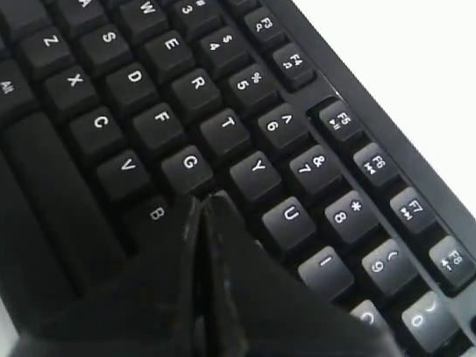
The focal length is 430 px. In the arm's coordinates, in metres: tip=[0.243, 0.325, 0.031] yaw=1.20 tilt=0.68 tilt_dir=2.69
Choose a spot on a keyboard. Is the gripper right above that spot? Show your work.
Keyboard: at (104, 76)
Where the gripper would land: (195, 252)
Gap right in the picture ≈ -0.034 m
Gap up in the picture ≈ 0.062 m
Picture right, in the arm's axes = (cos(yaw), sin(yaw)) = (cos(1.20), sin(1.20)) = (0.362, 0.932)
Picture up, in the arm's axes = (-sin(yaw), cos(yaw)) = (-0.932, 0.362)
Move = gap right · picture right + gap up · picture up = -0.034 · (0.362, 0.932) + 0.062 · (-0.932, 0.362) = (-0.070, -0.009) m
New position = tip + move = (0.243, 0.325) + (-0.070, -0.009) = (0.173, 0.316) m
Length of the move = √((-0.070)² + (-0.009)²) = 0.071 m
Lined up (within 0.02 m)? 0.071 ≥ 0.02, so no
